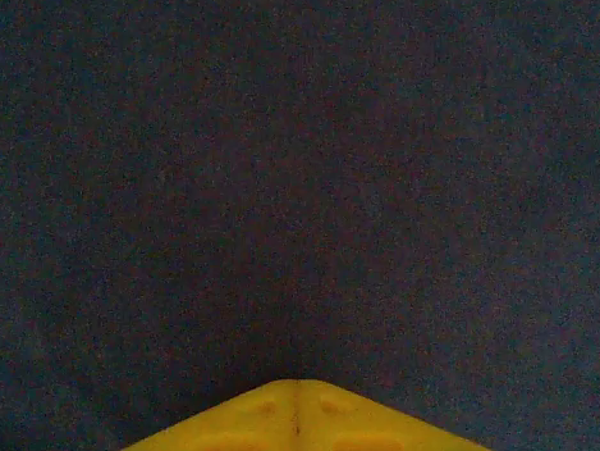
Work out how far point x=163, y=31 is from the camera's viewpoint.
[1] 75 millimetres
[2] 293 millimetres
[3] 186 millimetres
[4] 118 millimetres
1
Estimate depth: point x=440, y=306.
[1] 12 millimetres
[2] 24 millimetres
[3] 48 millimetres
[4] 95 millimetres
4
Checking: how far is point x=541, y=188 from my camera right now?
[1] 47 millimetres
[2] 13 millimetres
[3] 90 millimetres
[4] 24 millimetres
3
